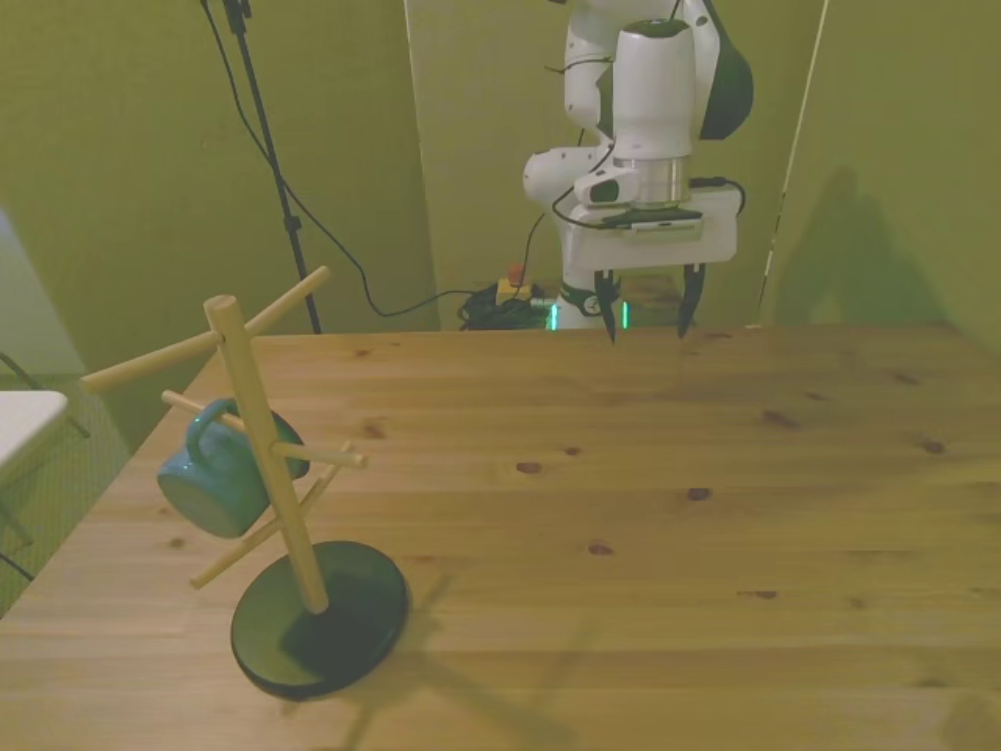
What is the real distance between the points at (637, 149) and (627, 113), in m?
0.037
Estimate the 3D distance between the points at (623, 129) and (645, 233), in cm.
11.7
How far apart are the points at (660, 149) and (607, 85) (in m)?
0.106
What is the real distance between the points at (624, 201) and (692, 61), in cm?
14.7
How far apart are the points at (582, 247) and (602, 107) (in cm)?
15.7
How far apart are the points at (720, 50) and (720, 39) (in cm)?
3.4
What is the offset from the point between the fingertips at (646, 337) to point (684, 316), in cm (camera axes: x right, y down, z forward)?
4.0, -2.4, -2.4
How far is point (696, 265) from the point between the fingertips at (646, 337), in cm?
10.8
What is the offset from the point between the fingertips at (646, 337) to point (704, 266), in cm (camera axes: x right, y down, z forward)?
5.6, -8.0, -5.3
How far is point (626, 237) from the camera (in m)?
0.707
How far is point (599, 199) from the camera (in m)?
0.674
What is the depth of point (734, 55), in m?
0.692
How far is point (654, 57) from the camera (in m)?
0.605
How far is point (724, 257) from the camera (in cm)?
71.7
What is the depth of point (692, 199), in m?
0.690
